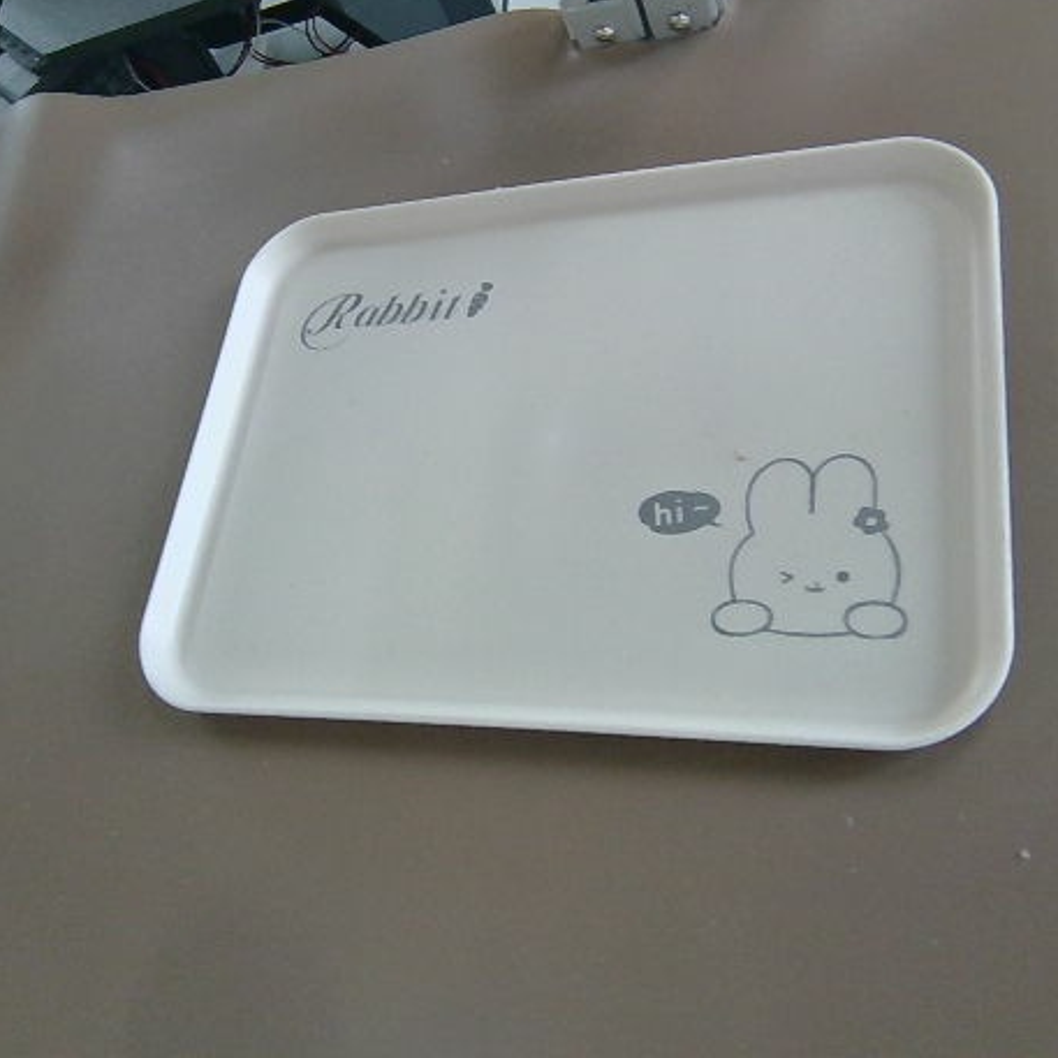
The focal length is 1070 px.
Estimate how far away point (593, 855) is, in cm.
33.3
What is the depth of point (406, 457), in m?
0.418
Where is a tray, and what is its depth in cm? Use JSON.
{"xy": [619, 454], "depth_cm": 38.6}
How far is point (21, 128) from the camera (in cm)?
58.9
